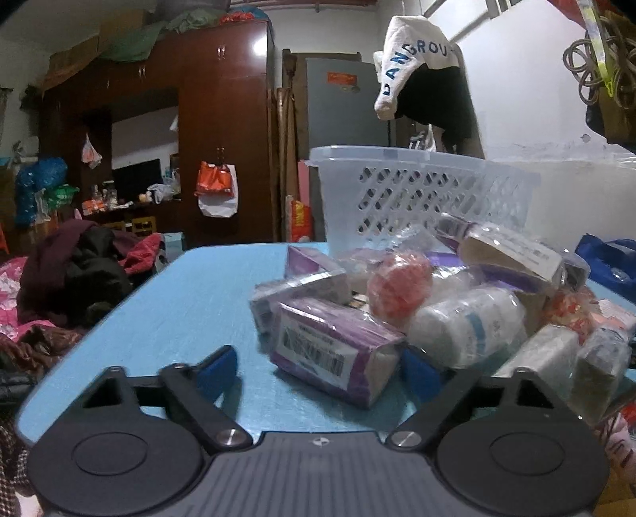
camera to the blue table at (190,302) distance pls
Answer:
~0.244 m
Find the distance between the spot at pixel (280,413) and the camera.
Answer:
~0.129 m
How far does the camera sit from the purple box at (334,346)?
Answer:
~0.130 m
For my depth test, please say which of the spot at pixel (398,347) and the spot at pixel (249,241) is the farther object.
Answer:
the spot at pixel (249,241)
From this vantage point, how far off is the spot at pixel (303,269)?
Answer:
~0.214 m
